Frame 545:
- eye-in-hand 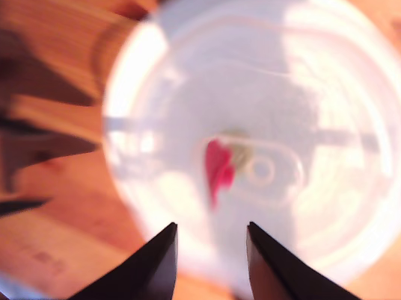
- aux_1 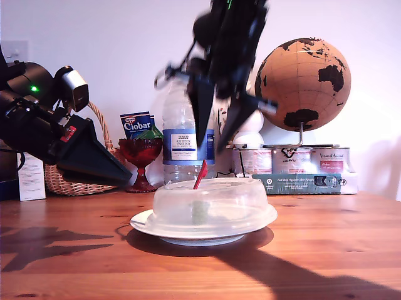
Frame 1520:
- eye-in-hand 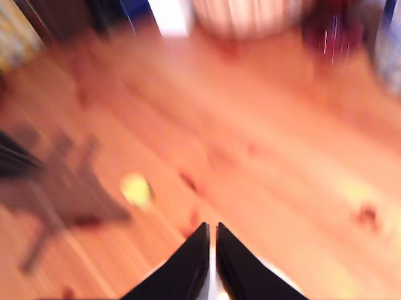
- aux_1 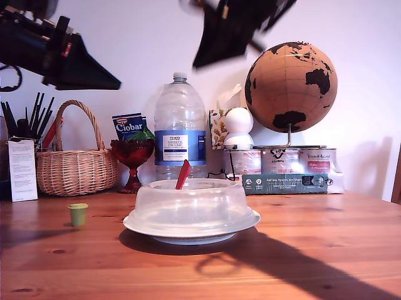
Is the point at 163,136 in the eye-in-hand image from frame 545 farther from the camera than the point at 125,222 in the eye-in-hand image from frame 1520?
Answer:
No
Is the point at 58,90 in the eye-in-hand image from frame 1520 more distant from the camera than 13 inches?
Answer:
Yes
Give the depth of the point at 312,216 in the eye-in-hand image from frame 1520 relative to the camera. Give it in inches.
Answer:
Roughly 15.0 inches
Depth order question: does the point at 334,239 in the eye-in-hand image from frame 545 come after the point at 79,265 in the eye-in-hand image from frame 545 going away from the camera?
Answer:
No
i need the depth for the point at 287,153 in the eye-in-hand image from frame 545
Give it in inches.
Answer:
Roughly 8.8 inches
